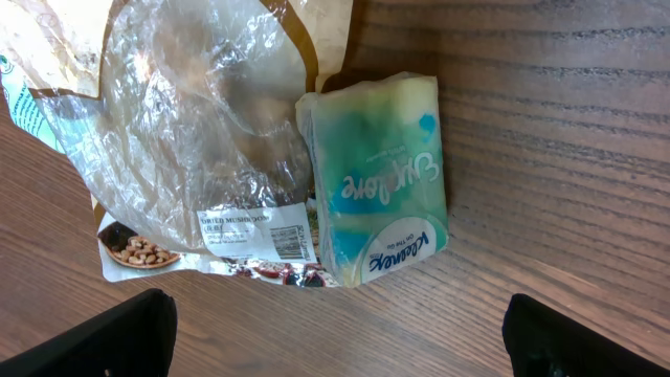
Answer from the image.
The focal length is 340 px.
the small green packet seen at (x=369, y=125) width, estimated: 49 mm
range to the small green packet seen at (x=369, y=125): 117 mm
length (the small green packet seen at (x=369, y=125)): 72 mm
